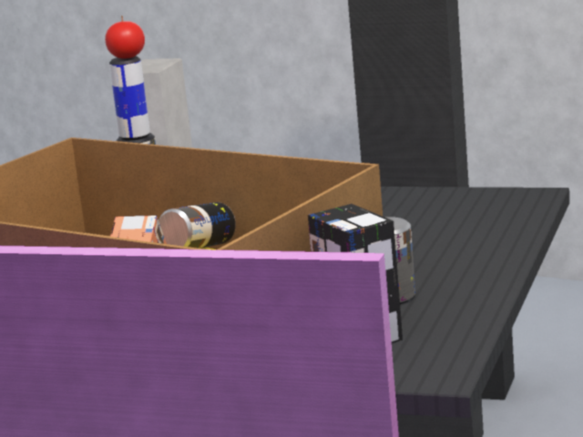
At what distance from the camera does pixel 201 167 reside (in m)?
2.343

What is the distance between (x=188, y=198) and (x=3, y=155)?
3323 mm

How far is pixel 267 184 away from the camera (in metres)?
2.280

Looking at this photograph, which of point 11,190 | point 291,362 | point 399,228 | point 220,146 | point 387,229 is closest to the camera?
point 291,362

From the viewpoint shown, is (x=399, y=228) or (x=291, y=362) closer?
(x=291, y=362)

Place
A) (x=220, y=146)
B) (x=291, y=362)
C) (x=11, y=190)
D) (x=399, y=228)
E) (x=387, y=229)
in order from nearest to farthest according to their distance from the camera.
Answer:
(x=291, y=362), (x=387, y=229), (x=399, y=228), (x=11, y=190), (x=220, y=146)

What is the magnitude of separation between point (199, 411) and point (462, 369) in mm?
499

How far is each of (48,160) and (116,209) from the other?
13.8 cm

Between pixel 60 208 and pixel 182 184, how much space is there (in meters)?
0.237

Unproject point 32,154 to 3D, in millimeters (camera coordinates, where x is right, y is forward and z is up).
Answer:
(-421, 2409, 104)

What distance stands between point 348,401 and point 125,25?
118.8 centimetres

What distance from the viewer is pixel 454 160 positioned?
3228 mm

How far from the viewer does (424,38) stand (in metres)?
3.161

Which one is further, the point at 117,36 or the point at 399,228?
the point at 117,36

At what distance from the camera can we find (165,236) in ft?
7.292

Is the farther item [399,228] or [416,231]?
[416,231]

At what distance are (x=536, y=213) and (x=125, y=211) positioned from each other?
2.220 feet

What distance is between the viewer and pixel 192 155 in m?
2.346

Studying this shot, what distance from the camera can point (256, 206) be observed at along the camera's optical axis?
7.563ft

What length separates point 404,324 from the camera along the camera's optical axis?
2.016m

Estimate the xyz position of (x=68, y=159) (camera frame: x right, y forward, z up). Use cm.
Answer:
(-37.3, 248.3, 9.8)

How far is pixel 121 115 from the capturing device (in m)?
2.476

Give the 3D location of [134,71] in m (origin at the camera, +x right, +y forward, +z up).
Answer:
(-0.260, 2.455, 0.243)
